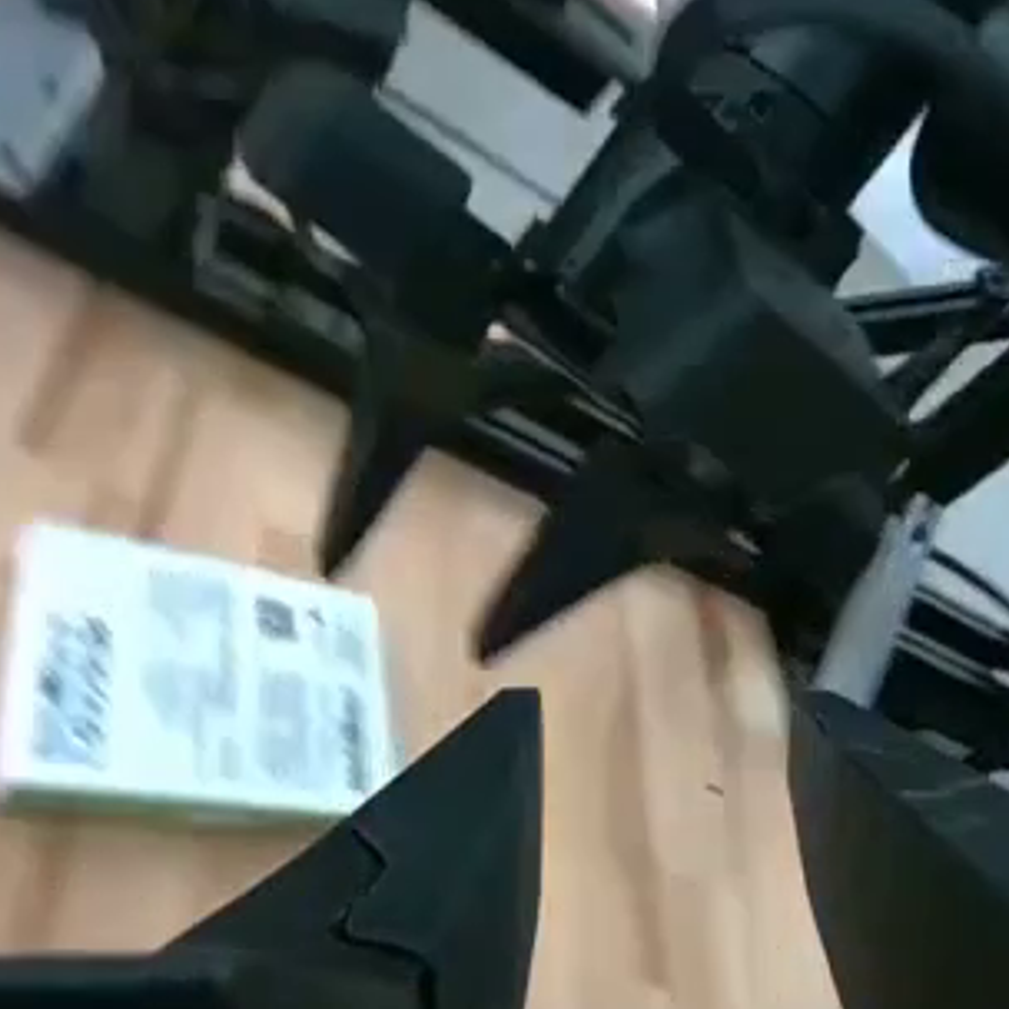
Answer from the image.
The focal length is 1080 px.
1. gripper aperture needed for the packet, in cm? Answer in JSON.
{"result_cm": 11.7}
